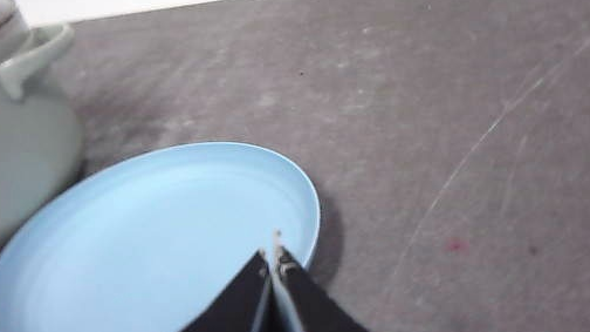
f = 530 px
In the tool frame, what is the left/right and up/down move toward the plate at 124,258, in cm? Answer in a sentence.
The in-plane displacement from the gripper axis to the plate at 124,258 amounts to 9.2 cm to the left and 10.5 cm down.
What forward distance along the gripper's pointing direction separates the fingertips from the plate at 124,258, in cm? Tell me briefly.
17.1 cm ahead.
